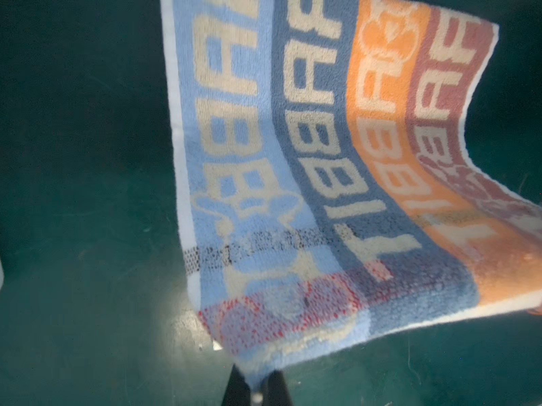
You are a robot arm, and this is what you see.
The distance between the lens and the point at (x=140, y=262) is 0.164 metres.
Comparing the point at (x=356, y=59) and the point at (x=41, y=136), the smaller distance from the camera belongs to the point at (x=41, y=136).
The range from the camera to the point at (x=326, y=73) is 0.166 metres.
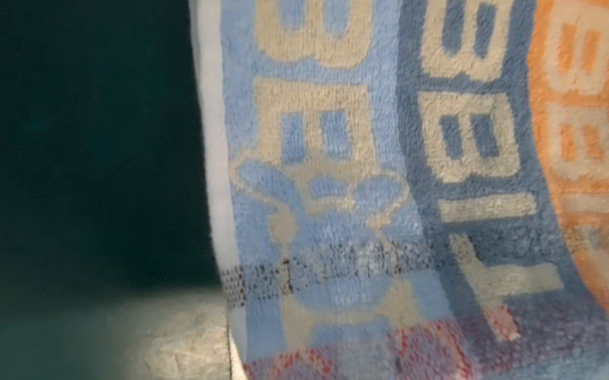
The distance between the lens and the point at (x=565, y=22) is 0.135 metres.
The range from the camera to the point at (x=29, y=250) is 0.098 metres.
